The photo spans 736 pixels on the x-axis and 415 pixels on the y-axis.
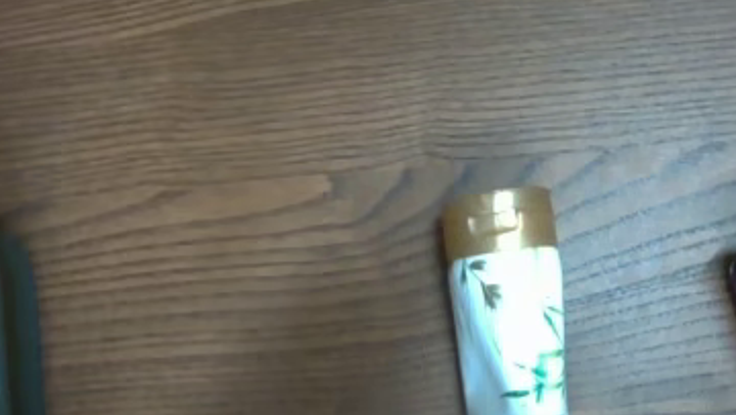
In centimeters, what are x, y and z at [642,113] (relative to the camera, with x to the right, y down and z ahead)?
(12.9, -4.4, 30.3)

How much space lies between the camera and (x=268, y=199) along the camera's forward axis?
1.097 feet

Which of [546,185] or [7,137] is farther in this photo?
[7,137]

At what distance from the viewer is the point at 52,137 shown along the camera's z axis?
1.190 feet

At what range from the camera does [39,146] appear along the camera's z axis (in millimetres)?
364

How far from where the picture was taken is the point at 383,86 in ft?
1.09

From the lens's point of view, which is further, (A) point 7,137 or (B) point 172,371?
(A) point 7,137

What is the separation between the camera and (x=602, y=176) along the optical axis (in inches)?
11.92

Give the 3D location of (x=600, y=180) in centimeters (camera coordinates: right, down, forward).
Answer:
(10.9, -1.3, 30.3)

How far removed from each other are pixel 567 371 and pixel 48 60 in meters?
0.30

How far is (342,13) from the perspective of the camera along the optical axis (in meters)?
0.34

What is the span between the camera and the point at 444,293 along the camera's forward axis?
0.31m

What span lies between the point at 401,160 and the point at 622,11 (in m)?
0.13

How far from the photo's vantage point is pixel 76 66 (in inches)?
14.42

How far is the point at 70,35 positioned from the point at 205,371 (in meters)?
0.19

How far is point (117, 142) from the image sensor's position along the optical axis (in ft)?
1.17

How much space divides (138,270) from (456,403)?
0.17m

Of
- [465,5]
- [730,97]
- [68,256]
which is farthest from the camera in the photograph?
[68,256]

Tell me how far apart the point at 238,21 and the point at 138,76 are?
5.8cm

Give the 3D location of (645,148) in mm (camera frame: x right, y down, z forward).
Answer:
(129, -28, 301)

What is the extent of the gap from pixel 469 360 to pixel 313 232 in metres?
0.10

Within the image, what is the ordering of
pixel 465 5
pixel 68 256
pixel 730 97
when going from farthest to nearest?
1. pixel 68 256
2. pixel 465 5
3. pixel 730 97

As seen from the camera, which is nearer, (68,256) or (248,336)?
(248,336)
